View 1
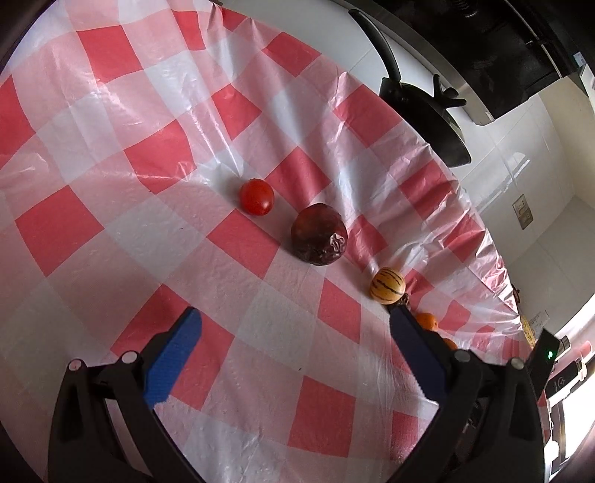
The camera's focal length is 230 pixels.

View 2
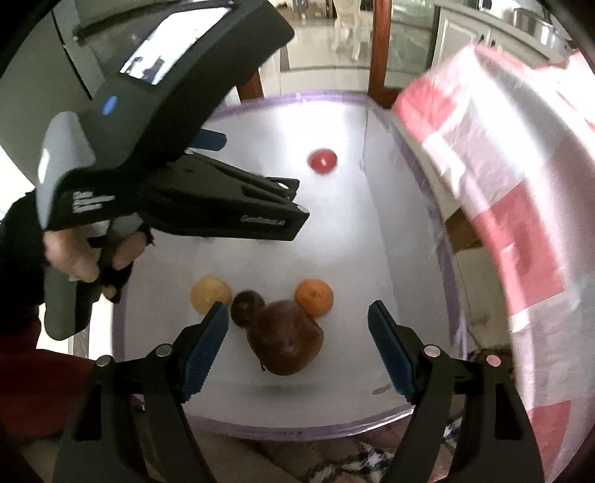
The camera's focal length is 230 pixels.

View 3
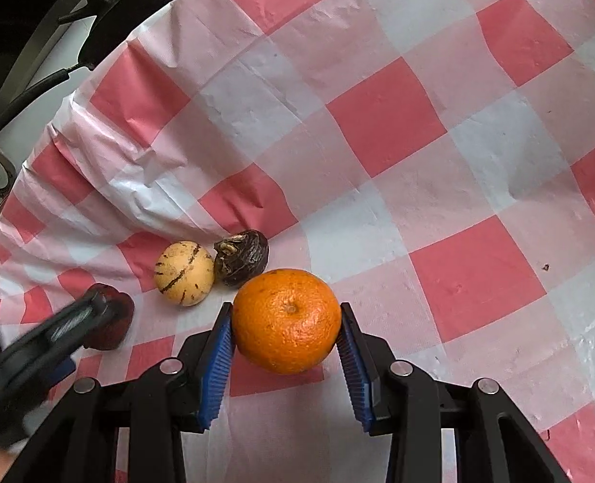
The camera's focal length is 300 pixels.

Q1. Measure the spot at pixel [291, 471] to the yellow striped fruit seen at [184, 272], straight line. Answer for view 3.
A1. 0.137 meters

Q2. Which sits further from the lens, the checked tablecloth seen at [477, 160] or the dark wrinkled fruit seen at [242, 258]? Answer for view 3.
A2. The dark wrinkled fruit

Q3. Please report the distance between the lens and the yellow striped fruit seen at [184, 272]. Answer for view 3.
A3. 0.185 meters

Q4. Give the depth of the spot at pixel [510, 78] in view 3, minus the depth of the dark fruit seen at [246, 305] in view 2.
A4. -0.105 meters

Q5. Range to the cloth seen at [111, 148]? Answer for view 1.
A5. 0.116 meters

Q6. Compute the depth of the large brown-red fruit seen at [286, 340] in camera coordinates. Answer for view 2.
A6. 0.179 meters

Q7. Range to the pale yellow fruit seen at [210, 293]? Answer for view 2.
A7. 0.220 meters

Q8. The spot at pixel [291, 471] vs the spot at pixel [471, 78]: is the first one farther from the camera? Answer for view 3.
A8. No

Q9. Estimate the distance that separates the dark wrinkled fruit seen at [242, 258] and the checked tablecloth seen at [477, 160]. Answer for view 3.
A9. 0.156 meters

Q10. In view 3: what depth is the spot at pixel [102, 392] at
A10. 0.062 meters

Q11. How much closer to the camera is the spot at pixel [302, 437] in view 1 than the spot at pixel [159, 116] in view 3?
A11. 0.050 meters

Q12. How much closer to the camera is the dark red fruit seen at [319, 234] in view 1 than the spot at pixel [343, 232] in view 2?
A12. 0.077 meters

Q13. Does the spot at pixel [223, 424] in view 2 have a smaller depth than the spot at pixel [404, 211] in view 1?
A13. Yes

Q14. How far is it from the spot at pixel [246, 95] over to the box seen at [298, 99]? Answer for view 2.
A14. 1.131 meters

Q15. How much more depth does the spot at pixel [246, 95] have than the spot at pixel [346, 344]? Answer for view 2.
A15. 0.867 meters

